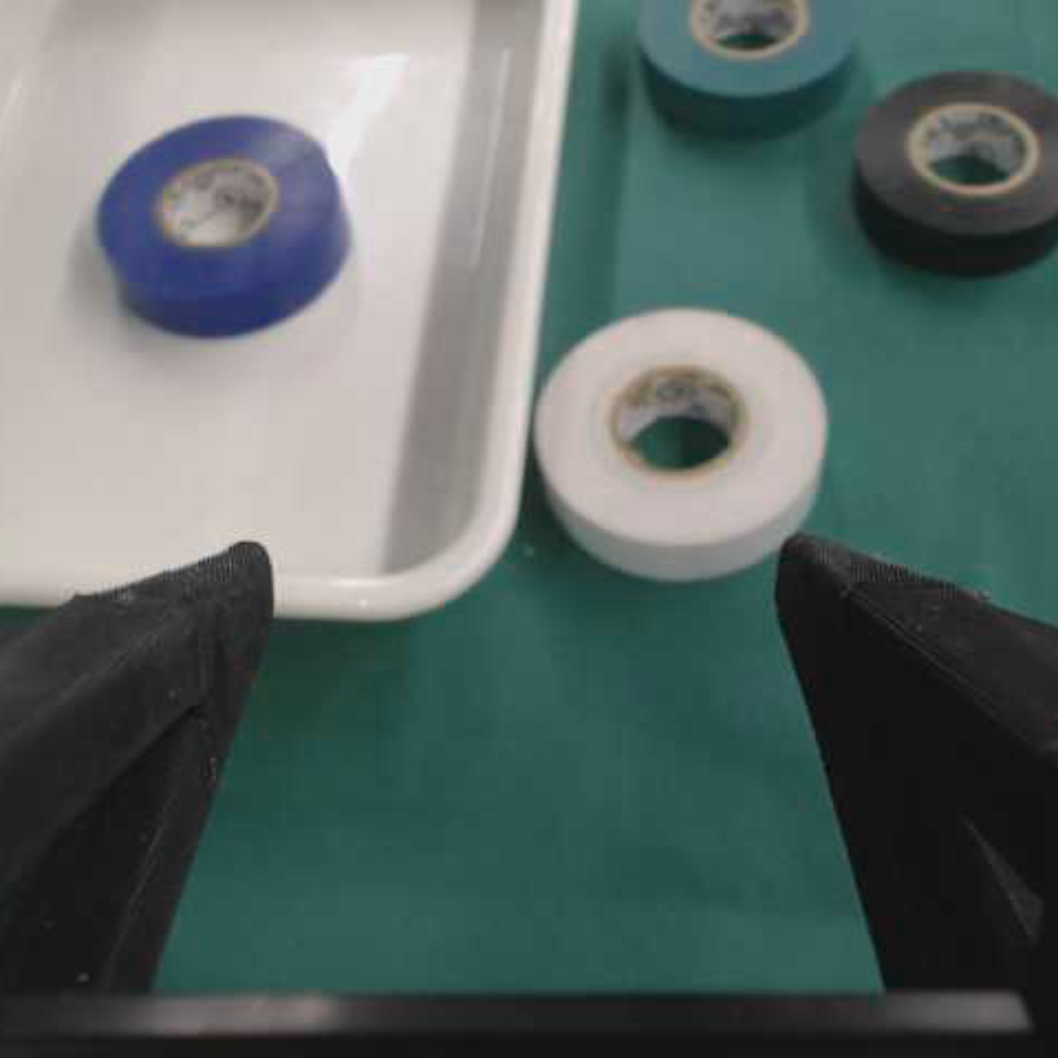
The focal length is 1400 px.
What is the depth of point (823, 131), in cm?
44.3
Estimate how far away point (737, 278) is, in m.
0.415
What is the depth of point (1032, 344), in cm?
39.2
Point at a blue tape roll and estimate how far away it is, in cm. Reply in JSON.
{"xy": [223, 230], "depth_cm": 43.6}
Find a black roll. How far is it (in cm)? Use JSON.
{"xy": [984, 221], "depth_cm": 39.6}
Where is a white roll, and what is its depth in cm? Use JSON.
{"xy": [695, 523], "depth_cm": 35.0}
